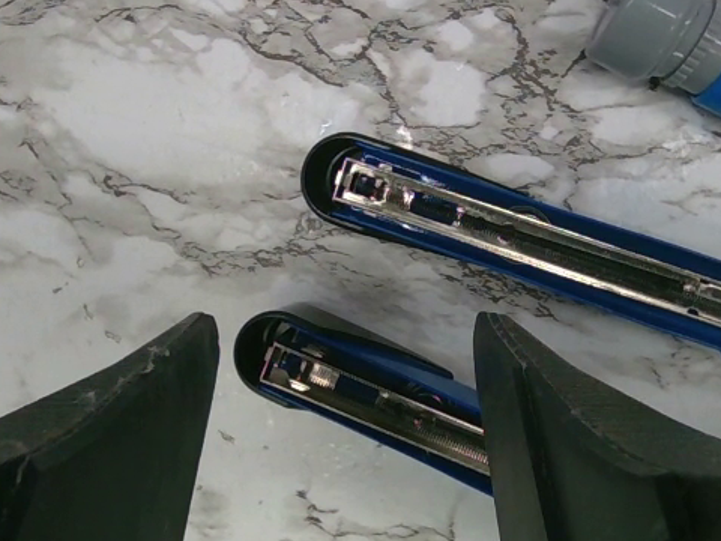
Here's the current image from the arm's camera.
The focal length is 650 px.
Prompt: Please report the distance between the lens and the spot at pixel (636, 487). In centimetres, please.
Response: 6.0

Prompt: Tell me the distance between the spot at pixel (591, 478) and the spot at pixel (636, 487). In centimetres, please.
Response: 1.2

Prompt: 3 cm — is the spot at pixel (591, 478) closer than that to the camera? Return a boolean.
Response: False

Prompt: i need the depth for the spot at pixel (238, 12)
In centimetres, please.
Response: 21.2

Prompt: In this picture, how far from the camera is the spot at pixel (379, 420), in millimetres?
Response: 196

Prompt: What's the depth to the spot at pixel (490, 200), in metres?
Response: 0.185

